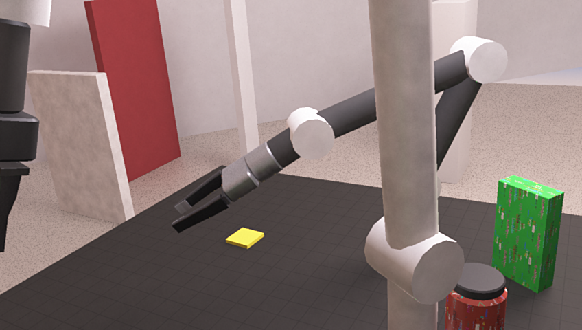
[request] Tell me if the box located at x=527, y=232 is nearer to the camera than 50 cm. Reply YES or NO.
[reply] NO.
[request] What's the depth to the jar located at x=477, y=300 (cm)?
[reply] Roughly 66 cm.
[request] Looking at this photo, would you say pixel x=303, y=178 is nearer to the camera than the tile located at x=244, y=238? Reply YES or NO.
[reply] NO.
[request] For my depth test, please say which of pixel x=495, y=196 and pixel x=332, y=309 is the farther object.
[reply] That's pixel x=495, y=196.
